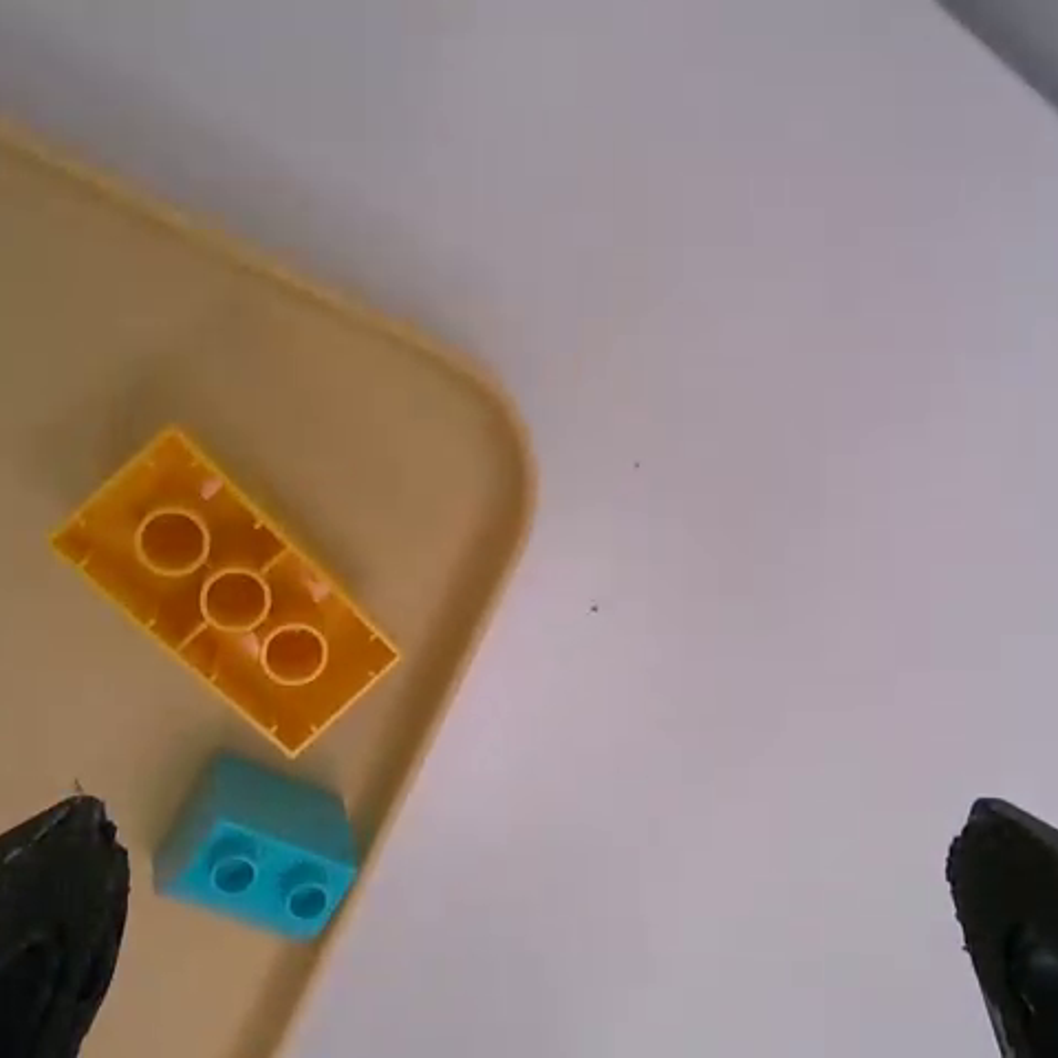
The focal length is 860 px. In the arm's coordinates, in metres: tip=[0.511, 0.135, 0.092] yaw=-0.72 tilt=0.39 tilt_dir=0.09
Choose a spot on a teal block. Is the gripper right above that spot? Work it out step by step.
Teal block: pixel (261, 843)
Where the gripper would land: (397, 605)
Offset right in the image ≈ -0.033 m
Offset up in the image ≈ -0.041 m
Image right, in the arm's axes = (cos(yaw), sin(yaw)) = (cos(-0.72), sin(-0.72)) = (0.752, -0.659)
Image up, in the arm's axes = (-sin(yaw), cos(yaw)) = (0.659, 0.752)
Move = offset right × image right + offset up × image up = -0.033 × (0.752, -0.659) + (-0.041) × (0.659, 0.752) = (-0.052, -0.009) m
Target = tip + move = (0.511, 0.135) + (-0.052, -0.009) = (0.459, 0.126) m
Distance to move = √((-0.052)² + (-0.009)²) = 0.053 m
Lined up (within 0.02 m)? 0.053 ≥ 0.02, so no
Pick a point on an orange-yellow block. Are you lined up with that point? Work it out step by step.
Orange-yellow block: pixel (232, 591)
Where the gripper would land: (397, 605)
Offset right in the image ≈ -0.035 m
Offset up in the image ≈ 0.010 m
Image right, in the arm's axes = (cos(yaw), sin(yaw)) = (cos(-0.72), sin(-0.72)) = (0.752, -0.659)
Image up, in the arm's axes = (-sin(yaw), cos(yaw)) = (0.659, 0.752)
Move = offset right × image right + offset up × image up = -0.035 × (0.752, -0.659) + 0.010 × (0.659, 0.752) = (-0.020, 0.031) m
Target = tip + move = (0.511, 0.135) + (-0.020, 0.031) = (0.491, 0.166) m
Distance to move = √((-0.020)² + 0.031²) = 0.037 m
Lined up (within 0.02 m)? 0.037 ≥ 0.02, so no
